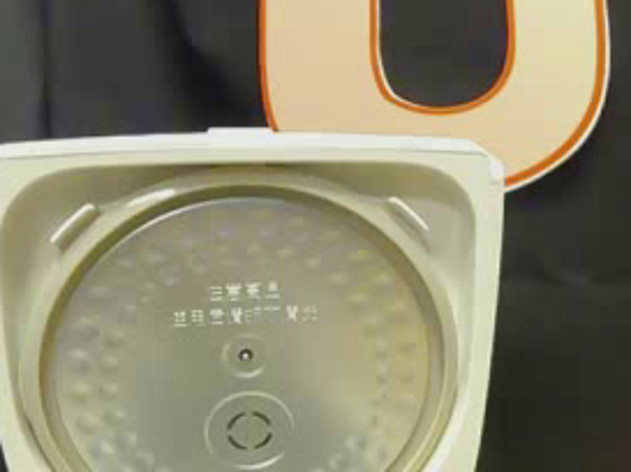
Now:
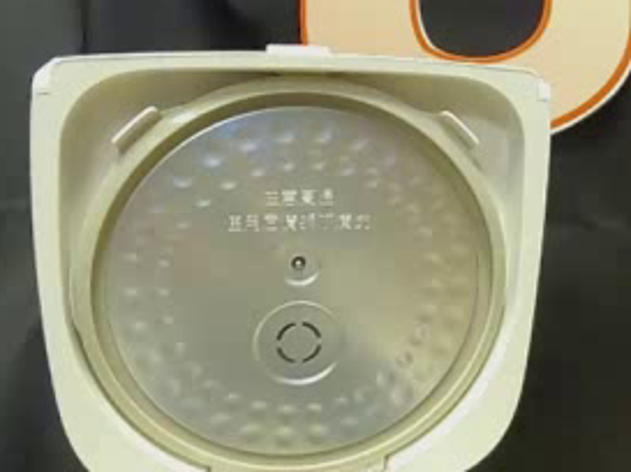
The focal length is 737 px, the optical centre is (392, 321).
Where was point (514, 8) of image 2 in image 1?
[477, 54]
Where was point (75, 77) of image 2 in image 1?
[11, 174]
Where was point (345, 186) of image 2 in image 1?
[290, 278]
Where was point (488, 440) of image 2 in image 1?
out of view
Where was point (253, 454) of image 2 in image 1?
out of view
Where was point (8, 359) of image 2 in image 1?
out of view
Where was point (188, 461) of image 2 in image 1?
out of view
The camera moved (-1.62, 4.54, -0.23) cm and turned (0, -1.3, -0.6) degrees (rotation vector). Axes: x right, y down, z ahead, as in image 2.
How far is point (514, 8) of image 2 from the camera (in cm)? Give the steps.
Match in image 1: (477, 54)
Lens distortion: too large to triangulate
Estimated depth ≈ 49.7 cm
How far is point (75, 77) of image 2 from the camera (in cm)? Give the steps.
Match in image 1: (11, 174)
Lens distortion: too large to triangulate
Estimated depth ≈ 26.6 cm
